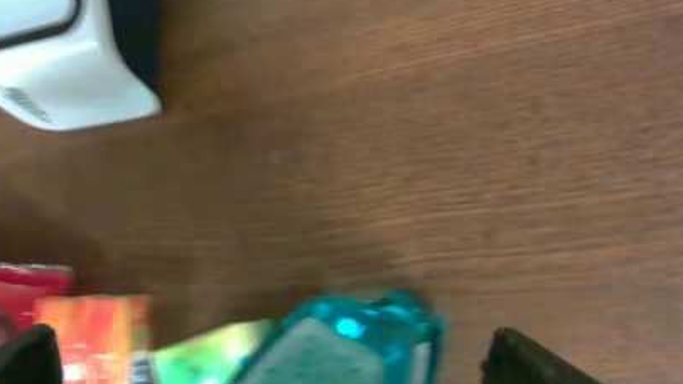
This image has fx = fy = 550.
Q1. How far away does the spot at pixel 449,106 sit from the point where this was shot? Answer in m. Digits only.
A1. 0.256

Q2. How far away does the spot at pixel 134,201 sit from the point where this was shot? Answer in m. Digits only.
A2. 0.289

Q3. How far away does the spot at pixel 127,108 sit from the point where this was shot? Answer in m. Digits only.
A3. 0.283

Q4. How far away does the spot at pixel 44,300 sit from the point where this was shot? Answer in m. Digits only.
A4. 0.259

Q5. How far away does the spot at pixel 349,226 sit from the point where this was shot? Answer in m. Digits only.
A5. 0.258

